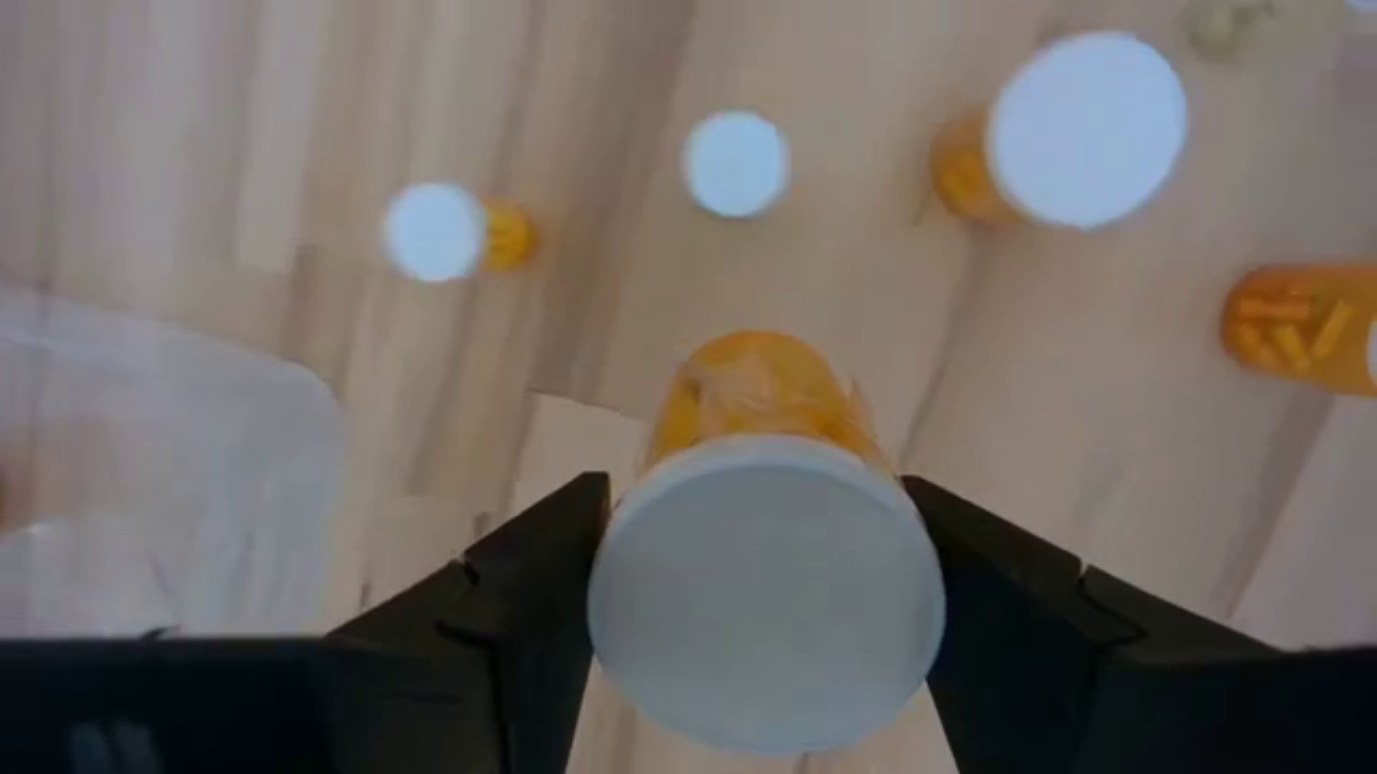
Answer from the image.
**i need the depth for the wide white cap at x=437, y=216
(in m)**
0.181 m

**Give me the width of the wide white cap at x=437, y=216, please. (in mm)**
26 mm

